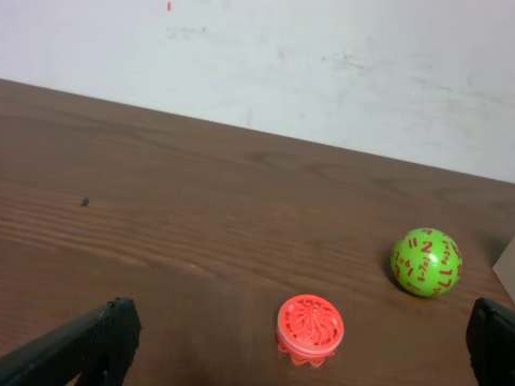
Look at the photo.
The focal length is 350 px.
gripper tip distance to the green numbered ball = 25.2 centimeters
